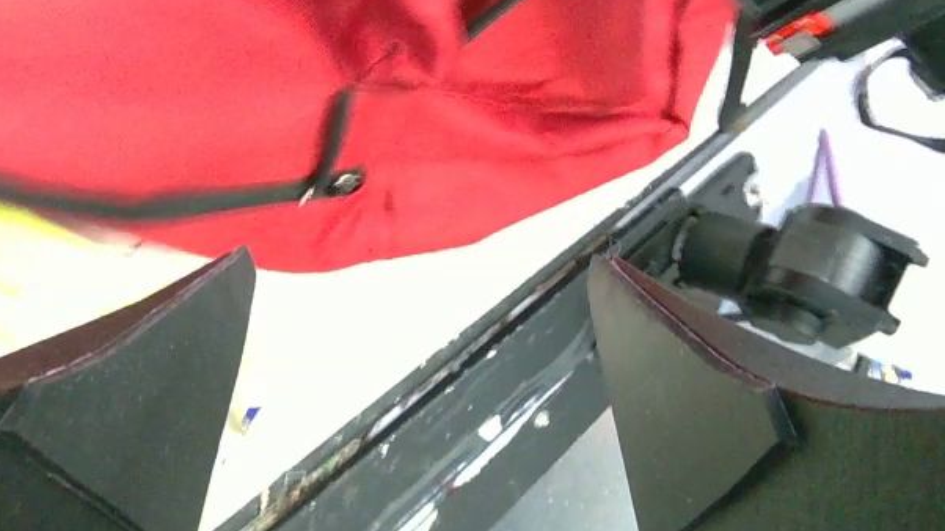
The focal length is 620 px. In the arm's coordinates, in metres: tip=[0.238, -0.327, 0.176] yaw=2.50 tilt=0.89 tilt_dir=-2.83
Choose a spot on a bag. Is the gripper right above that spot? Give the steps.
Bag: at (211, 52)
Going straight down, the gripper lands at: (266, 197)
Offset right in the image ≈ -0.017 m
Offset up in the image ≈ 0.053 m
Image right, in the arm's axes = (cos(yaw), sin(yaw)) = (cos(2.50), sin(2.50)) = (-0.801, 0.598)
Image up, in the arm's axes = (-sin(yaw), cos(yaw)) = (-0.598, -0.801)
Move = offset right × image right + offset up × image up = -0.017 × (-0.801, 0.598) + 0.053 × (-0.598, -0.801) = (-0.018, -0.053) m
Target = tip + move = (0.238, -0.327) + (-0.018, -0.053) = (0.220, -0.380) m
Distance to move = √((-0.018)² + (-0.053)²) = 0.056 m
Lined up (within 0.02 m)? 0.056 ≥ 0.02, so no
